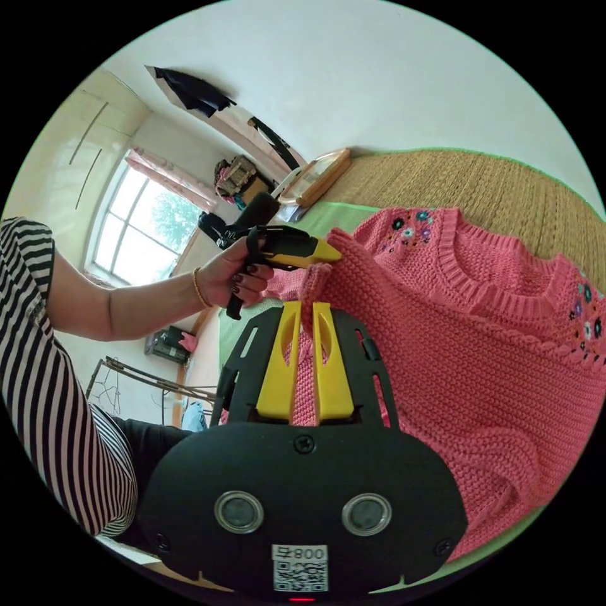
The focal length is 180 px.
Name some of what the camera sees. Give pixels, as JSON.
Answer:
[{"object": "mauve long sleeve", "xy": [479, 353]}, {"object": "window", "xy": [146, 220]}]

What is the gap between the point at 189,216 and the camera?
2.996 m

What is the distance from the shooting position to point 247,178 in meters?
2.170

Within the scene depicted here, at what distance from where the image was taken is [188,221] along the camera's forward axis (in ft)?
10.046

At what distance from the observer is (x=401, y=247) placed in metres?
0.307

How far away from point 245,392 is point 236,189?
2.962m

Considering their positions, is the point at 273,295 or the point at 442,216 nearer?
the point at 442,216

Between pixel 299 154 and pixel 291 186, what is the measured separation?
40.2 centimetres

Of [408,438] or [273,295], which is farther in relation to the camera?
[273,295]

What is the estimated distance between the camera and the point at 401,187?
1.289 feet

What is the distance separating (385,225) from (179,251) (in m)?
4.403

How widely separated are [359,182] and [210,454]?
77.1cm

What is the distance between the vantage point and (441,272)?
0.242m

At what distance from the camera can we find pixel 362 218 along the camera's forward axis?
46.4cm

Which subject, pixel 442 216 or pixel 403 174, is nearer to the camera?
pixel 442 216

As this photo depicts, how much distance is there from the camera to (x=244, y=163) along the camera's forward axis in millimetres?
2034

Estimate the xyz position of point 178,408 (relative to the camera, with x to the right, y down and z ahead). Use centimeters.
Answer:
(-290.2, 226.2, 302.9)

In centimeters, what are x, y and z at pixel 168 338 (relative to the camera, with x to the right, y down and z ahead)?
(-336.9, 71.6, 356.6)
